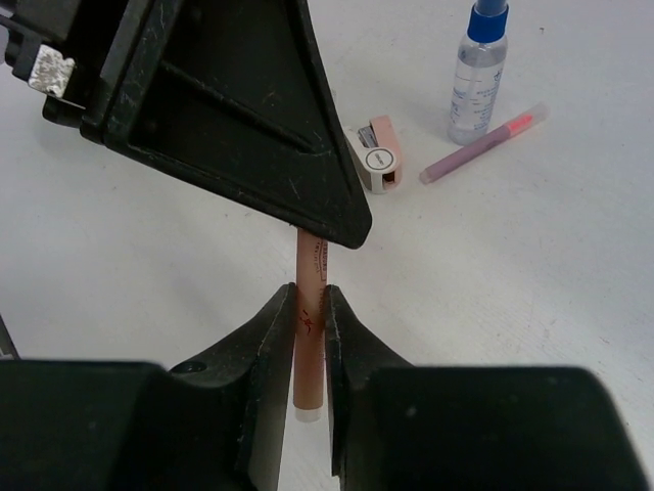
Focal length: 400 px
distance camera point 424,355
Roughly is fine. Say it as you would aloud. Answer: Ten inches
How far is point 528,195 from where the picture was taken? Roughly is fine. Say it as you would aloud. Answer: Twelve inches
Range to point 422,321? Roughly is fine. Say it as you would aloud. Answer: Ten inches
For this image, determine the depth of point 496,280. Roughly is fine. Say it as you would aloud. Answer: Eleven inches
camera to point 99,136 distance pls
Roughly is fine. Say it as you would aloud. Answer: Three inches
